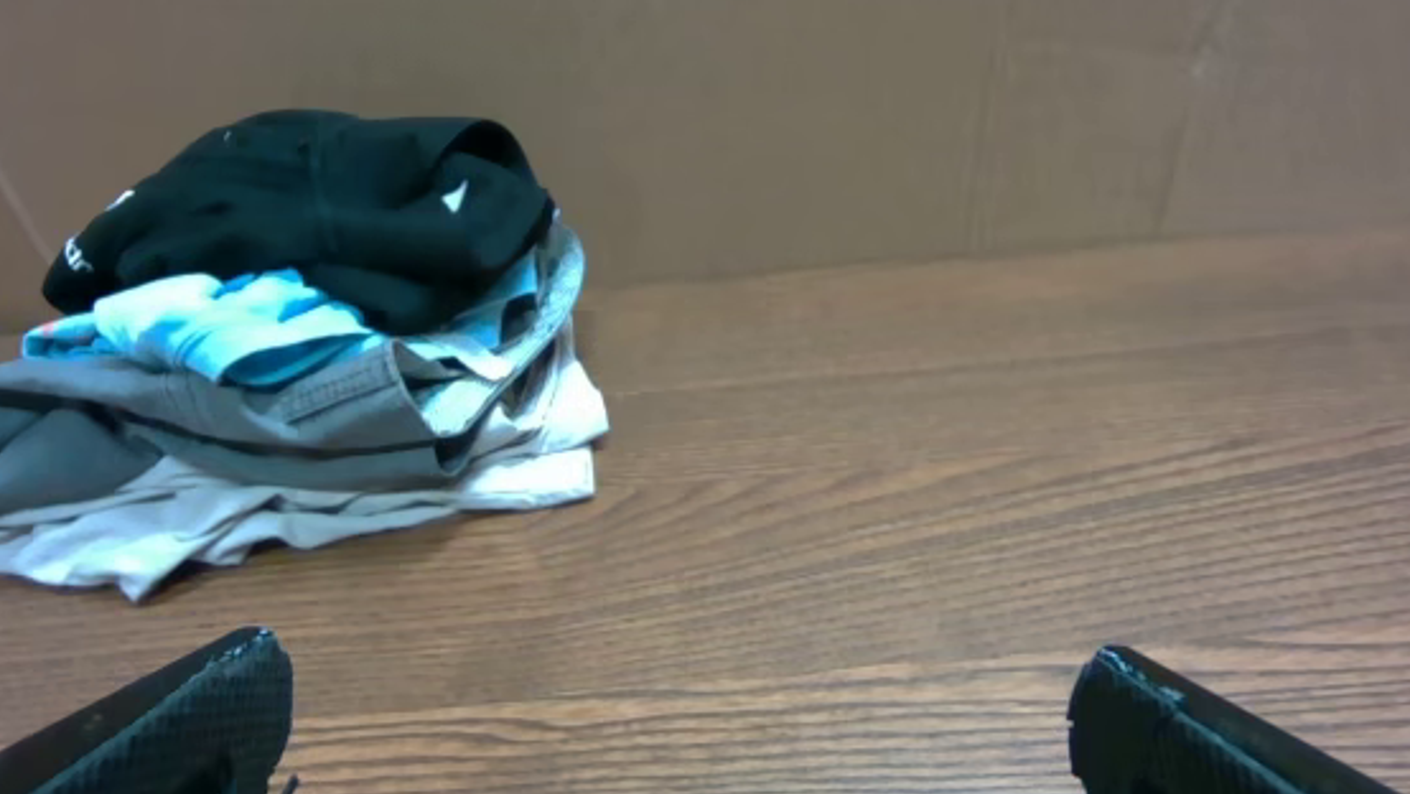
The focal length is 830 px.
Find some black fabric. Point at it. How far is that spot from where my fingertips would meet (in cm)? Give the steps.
Where the fingertips would meet: pixel (679, 676), depth ≈ 9.5 cm
Black fabric: pixel (304, 189), depth ≈ 40.8 cm
Ahead = object depth − fingertip depth = 40.8 − 9.5 = 31.3 cm
Right of the fingertips ≈ -19.0 cm
Down from the fingertips ≈ -13.0 cm
Distance = √(ahead² + right² + down²) = √(31.3² + (-19.0)² + (-13.0)²) = 38.9 cm
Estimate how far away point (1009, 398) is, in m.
0.451
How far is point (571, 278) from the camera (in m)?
0.487
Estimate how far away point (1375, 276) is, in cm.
54.7
